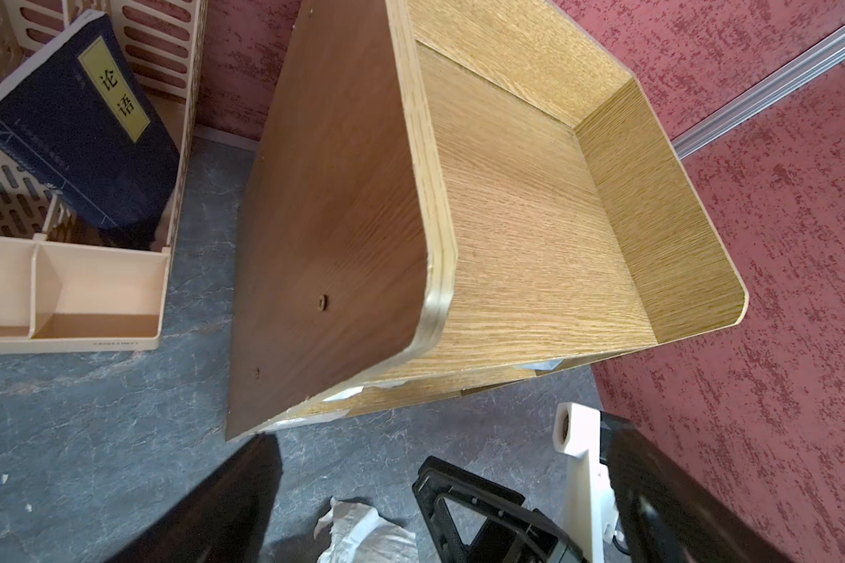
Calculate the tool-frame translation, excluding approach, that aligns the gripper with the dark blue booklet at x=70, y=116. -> Roughly 12.1 in to the left and 2.1 in up.
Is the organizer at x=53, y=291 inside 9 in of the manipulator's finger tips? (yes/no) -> No
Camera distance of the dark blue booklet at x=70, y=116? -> Close to 11.1 in.
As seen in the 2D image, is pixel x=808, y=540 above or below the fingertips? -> Pixel x=808, y=540 appears below the fingertips in the 2D image.
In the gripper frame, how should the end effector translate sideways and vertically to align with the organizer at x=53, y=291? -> In the gripper's own frame, pointing the fingers straight at the organizer at x=53, y=291 calls for a shift of 13.9 in to the left and 3.2 in down.
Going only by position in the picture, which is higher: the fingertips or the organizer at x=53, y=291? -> The organizer at x=53, y=291 is higher in the picture.
